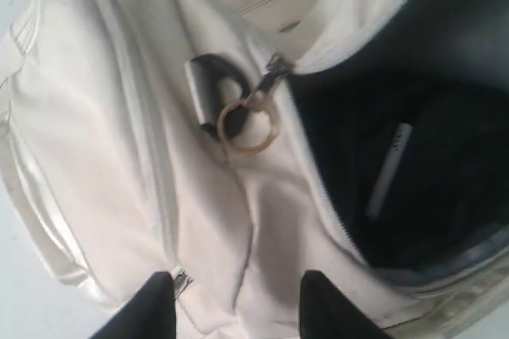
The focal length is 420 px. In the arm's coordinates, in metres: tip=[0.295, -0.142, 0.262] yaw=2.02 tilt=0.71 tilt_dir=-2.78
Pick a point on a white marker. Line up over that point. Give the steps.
White marker: at (387, 173)
Going straight down, the gripper lands at: (213, 324)
Gap right in the image ≈ 0.156 m
Gap up in the image ≈ 0.132 m
Image right, in the arm's axes = (cos(yaw), sin(yaw)) = (cos(2.02), sin(2.02)) = (-0.434, 0.901)
Image up, in the arm's axes = (-sin(yaw), cos(yaw)) = (-0.901, -0.434)
Move = gap right * image right + gap up * image up = 0.156 * (-0.434, 0.901) + 0.132 * (-0.901, -0.434) = (-0.187, 0.083) m
Goal = tip + move = (0.295, -0.142) + (-0.187, 0.083) = (0.108, -0.059) m
Distance to move = sqrt((-0.187)^2 + 0.083^2) = 0.205 m
Lined up before the move (within 0.02 m)? 0.205 >= 0.02, so no
